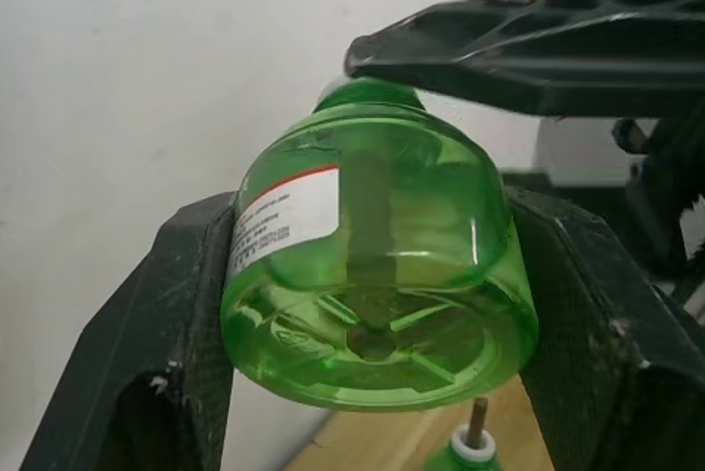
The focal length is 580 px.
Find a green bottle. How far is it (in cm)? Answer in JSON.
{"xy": [415, 322], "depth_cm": 7.0}
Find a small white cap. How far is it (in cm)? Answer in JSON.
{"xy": [484, 454], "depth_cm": 28.6}
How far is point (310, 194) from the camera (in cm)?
7.3
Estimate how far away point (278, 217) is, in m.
0.073
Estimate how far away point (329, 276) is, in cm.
6.5
